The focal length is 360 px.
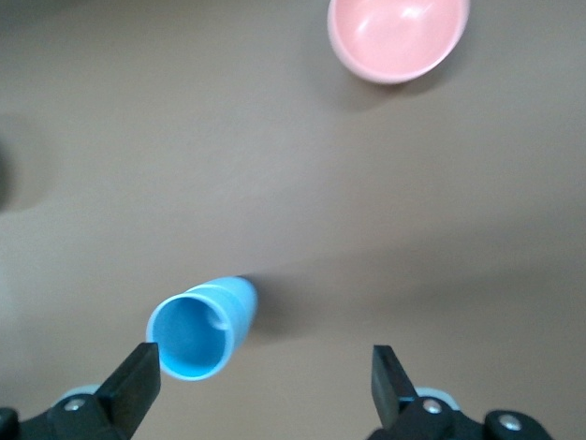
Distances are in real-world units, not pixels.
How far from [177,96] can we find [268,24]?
145 millimetres

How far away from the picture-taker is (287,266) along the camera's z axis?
462 millimetres

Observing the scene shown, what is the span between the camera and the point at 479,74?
0.413m

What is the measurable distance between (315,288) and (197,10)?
1.247 feet

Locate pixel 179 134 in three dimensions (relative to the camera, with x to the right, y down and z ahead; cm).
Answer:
(-14.7, -11.1, 46.8)

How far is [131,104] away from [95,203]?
143mm

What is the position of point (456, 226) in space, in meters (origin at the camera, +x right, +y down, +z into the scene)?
(0.195, 0.007, 0.430)

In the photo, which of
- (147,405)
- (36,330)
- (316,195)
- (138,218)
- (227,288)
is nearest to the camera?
(147,405)

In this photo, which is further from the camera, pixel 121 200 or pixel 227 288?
pixel 121 200

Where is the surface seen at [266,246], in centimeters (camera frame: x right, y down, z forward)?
(-3.4, 3.4, 46.4)

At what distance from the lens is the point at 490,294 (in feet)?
1.412

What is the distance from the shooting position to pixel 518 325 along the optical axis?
0.429 m

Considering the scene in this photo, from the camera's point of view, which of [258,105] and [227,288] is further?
[258,105]

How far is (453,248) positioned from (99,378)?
0.514m

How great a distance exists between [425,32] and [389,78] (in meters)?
0.082

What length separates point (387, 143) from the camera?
43.3cm

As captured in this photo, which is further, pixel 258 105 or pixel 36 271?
pixel 36 271

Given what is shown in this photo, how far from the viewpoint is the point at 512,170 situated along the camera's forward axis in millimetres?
416

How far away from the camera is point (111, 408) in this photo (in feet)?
0.368

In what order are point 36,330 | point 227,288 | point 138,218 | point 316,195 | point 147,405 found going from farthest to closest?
point 36,330 → point 138,218 → point 316,195 → point 227,288 → point 147,405

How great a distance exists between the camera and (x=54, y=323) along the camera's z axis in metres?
0.515

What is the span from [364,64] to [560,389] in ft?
1.466

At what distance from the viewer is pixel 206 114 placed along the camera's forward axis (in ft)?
1.512
